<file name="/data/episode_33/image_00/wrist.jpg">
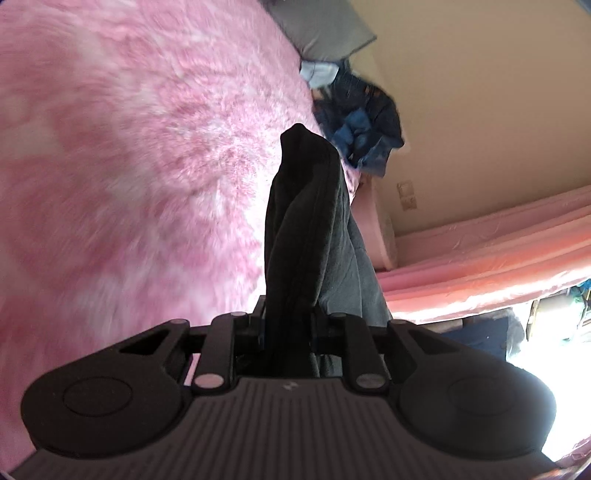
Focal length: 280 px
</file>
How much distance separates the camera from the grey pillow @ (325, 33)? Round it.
88 centimeters.
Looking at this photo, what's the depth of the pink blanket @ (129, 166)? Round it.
26 centimeters.
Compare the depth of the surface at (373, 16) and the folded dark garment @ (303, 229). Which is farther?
The surface at (373, 16).
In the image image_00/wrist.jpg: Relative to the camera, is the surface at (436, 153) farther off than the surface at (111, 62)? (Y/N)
Y.
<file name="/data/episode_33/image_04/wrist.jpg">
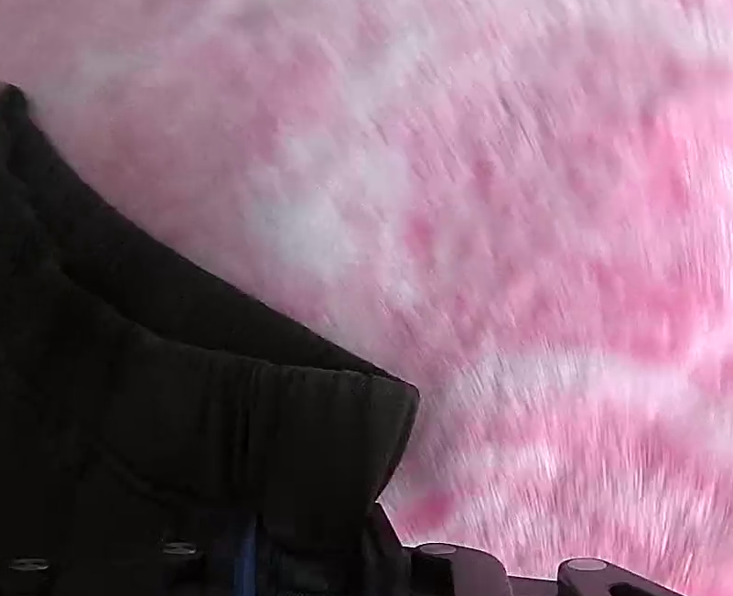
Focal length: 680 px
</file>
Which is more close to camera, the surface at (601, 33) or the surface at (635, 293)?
The surface at (635, 293).
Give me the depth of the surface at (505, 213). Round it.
20 centimeters.
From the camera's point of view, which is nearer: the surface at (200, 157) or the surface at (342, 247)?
The surface at (342, 247).
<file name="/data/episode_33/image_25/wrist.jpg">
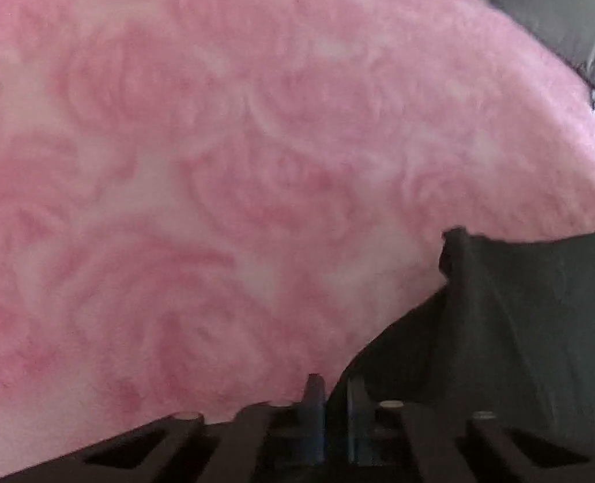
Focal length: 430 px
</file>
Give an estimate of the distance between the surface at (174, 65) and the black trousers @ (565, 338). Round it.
31 centimeters.
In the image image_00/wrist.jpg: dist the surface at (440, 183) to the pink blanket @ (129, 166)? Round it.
158 centimeters.
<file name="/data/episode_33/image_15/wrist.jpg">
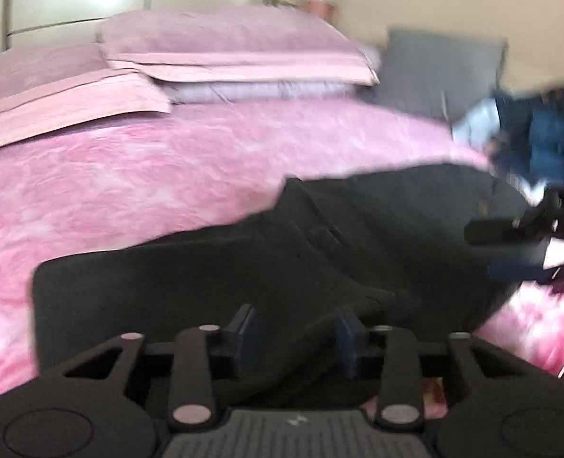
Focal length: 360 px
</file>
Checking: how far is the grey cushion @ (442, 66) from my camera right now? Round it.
94 centimeters.
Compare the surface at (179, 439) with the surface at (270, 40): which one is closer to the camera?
The surface at (179, 439).
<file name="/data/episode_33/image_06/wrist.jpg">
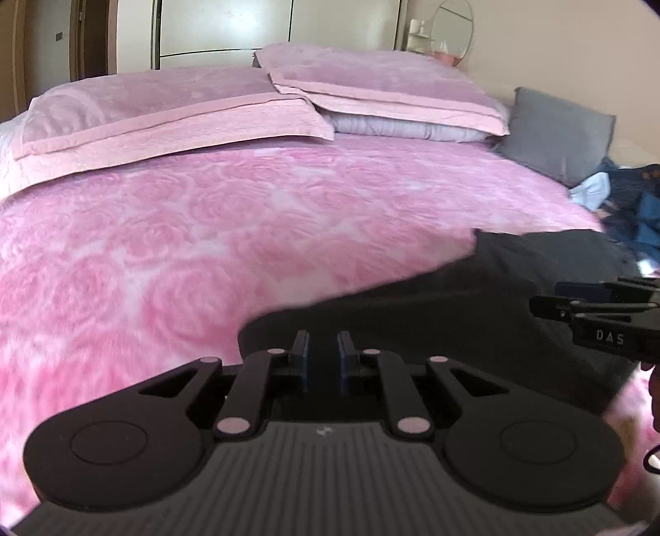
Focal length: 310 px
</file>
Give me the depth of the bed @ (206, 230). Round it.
36 centimeters.
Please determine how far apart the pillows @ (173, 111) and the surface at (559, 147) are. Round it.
109 centimeters.
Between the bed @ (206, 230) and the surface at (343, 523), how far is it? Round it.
37 centimeters.
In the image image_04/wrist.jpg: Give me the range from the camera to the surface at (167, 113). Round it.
28 centimeters.
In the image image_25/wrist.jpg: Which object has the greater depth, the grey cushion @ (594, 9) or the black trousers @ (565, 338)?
The grey cushion.
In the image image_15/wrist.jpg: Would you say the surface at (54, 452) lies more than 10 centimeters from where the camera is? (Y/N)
N.
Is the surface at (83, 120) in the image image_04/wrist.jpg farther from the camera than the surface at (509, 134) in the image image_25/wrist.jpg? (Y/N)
N.
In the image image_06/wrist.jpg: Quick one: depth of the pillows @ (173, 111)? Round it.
49 centimeters.
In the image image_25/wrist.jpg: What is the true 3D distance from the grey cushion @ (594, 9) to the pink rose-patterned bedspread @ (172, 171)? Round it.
91 centimeters.
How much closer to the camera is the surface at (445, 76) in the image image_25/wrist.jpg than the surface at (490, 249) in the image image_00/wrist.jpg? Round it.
59 centimeters.
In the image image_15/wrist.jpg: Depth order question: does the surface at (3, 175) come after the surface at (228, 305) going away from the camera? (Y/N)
Y.
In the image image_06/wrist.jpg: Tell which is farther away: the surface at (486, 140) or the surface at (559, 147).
The surface at (486, 140).
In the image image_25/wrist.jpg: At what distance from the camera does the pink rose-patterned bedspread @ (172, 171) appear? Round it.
23 centimeters.
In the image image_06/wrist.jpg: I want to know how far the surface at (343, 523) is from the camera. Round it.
4 centimeters.
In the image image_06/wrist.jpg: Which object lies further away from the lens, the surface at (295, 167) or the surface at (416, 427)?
The surface at (295, 167).
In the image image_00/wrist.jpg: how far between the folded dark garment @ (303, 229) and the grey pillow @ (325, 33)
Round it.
111 centimeters.
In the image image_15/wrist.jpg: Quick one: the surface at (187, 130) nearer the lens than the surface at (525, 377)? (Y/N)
N.
